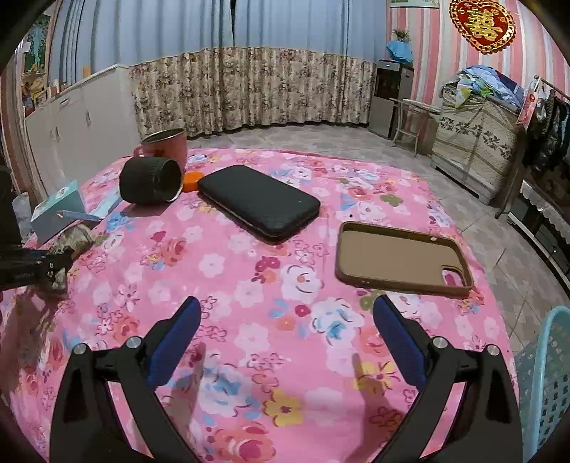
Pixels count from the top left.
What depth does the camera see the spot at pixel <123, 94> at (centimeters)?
about 101.0 cm
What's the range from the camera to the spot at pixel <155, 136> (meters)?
about 0.305 m
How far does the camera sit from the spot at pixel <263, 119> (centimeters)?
about 220.4 cm
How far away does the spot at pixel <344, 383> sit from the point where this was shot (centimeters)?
about 10.8 cm
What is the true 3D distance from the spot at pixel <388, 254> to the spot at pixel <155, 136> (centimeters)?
about 39.2 cm
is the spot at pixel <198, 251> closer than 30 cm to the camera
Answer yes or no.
yes
